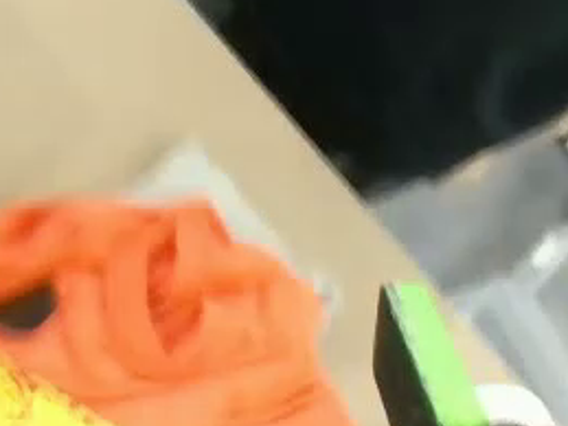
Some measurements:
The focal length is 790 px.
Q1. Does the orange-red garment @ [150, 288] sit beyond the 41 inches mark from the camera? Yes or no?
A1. No.

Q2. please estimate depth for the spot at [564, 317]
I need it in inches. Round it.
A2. 78

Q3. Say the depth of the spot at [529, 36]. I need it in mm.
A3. 562

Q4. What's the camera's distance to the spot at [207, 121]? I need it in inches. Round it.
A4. 23

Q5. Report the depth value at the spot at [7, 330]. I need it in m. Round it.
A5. 0.45

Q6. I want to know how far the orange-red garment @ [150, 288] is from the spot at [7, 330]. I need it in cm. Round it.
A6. 9

